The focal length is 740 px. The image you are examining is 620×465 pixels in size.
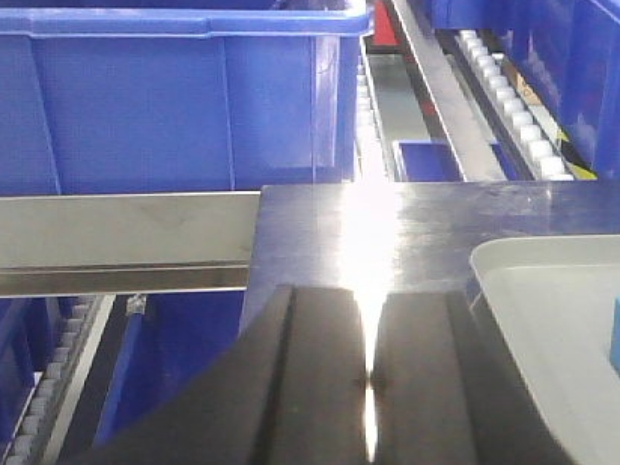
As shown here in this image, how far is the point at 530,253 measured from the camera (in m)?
0.437

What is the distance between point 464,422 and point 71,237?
54.6cm

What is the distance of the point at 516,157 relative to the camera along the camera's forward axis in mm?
701

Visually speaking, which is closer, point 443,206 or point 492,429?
point 492,429

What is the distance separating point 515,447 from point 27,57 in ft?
1.694

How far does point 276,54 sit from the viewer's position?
0.528 m

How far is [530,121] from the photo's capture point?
73.5 cm

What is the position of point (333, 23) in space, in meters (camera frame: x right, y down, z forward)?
(0.016, -0.147, 0.514)

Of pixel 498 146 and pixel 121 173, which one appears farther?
pixel 498 146

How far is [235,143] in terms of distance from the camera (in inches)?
22.25

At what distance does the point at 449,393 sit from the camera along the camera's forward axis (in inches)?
3.57

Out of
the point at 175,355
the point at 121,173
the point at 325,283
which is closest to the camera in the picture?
the point at 325,283

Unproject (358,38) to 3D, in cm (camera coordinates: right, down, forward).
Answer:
(3.5, -14.2, 53.4)

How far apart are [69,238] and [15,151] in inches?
3.03

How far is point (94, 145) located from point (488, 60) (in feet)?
1.653

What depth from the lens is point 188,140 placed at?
56.4 centimetres

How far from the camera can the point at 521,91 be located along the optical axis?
802 mm

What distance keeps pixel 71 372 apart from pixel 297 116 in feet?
2.449

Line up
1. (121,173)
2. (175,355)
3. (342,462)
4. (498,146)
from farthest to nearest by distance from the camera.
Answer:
(175,355) → (498,146) → (121,173) → (342,462)

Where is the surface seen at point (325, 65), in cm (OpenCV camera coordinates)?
(1.1, -12.2, 53.7)

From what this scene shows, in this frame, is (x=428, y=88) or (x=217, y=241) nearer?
(x=217, y=241)

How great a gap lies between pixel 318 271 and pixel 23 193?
267 millimetres

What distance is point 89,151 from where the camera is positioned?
1.863ft
